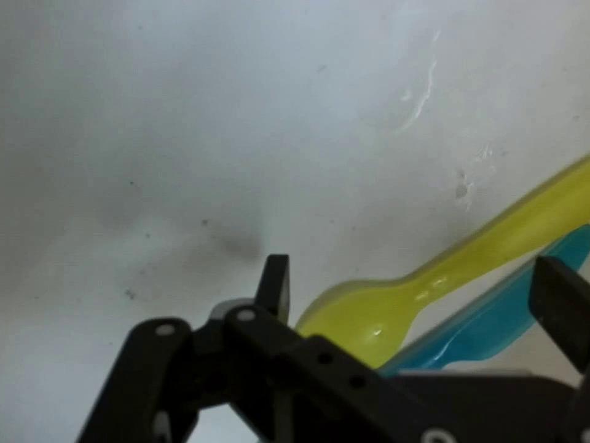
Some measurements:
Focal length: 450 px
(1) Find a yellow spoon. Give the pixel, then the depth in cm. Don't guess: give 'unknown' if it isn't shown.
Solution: (480,253), 18.1 centimeters
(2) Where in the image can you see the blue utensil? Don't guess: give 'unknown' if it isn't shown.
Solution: (491,320)
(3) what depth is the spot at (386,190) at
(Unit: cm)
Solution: 17.7
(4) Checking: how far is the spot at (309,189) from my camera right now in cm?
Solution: 17.6
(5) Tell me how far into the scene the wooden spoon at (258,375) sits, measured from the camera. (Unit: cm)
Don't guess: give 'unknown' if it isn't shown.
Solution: unknown
